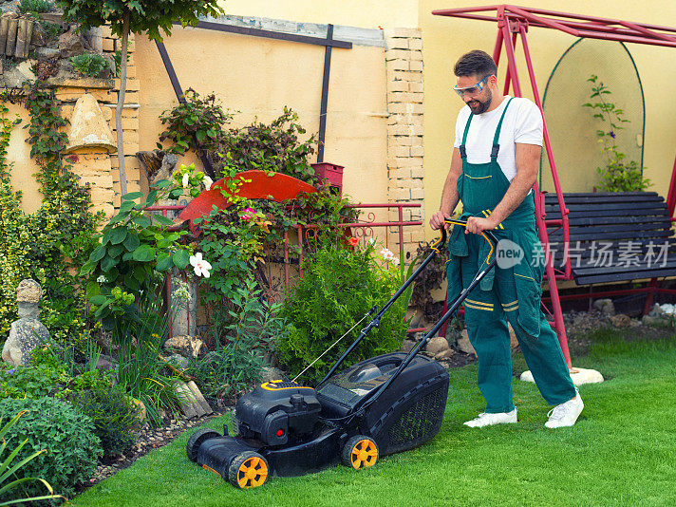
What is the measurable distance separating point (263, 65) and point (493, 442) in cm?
404

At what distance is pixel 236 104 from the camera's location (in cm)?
616

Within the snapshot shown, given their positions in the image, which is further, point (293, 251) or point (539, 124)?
point (293, 251)

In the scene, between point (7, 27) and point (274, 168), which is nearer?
point (7, 27)

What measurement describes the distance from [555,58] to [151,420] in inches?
241

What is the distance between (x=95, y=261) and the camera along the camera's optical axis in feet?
13.0

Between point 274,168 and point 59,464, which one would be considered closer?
point 59,464

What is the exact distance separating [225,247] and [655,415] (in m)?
2.98

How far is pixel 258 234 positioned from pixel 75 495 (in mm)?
2497

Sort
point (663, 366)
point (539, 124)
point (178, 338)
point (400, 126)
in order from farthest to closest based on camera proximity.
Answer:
point (400, 126) > point (663, 366) > point (178, 338) > point (539, 124)

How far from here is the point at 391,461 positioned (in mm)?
3497

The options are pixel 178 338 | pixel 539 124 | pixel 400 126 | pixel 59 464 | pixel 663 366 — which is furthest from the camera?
pixel 400 126

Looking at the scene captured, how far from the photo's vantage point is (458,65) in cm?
387

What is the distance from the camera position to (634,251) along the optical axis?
22.7 feet

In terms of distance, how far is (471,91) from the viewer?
3827 millimetres

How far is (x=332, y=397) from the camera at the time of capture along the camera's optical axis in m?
3.48

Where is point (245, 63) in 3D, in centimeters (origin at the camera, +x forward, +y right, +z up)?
(620, -84, 173)

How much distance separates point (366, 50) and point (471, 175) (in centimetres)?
320

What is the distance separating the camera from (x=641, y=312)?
8.28 metres

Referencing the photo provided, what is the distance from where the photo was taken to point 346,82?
6651 millimetres

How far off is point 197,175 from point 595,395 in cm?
299

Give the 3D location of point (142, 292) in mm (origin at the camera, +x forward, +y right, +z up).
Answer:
(4230, -1211, -245)

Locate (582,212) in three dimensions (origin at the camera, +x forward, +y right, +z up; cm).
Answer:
(700, 248, 42)
